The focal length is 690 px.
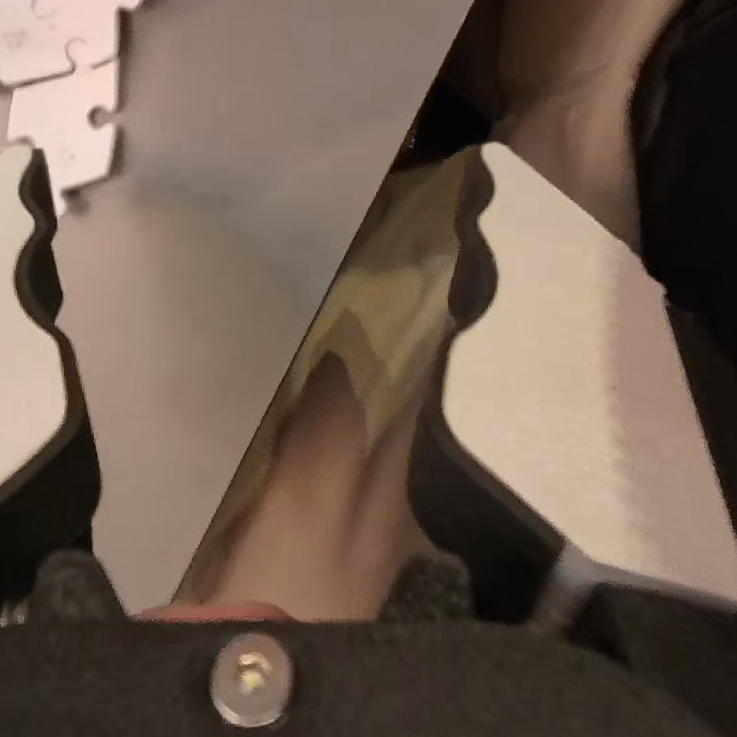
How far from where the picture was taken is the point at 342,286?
0.199 metres

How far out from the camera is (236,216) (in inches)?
6.17

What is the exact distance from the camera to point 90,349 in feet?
0.539

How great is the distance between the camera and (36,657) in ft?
0.175

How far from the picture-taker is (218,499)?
0.177 m

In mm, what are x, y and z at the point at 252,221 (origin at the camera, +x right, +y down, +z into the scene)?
(-28, -36, 157)

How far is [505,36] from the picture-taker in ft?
0.609

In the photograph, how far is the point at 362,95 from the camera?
15.0cm

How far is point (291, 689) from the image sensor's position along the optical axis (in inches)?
2.20

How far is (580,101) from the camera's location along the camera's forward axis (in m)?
0.170
